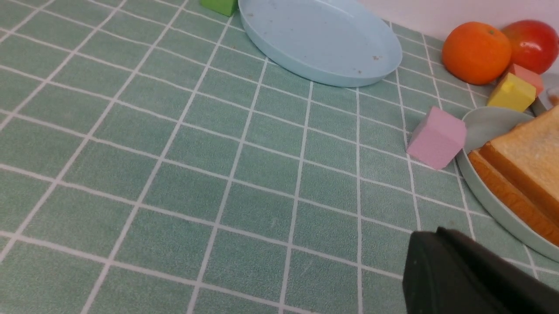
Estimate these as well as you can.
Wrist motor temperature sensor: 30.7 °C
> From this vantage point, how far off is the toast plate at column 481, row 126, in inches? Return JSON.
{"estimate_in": 16.5}
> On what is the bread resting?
The bread is resting on a grey dish.
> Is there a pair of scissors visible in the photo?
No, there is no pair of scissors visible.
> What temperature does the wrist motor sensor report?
30.7 °C
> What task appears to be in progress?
Tabletop manipulation of food items and blocks
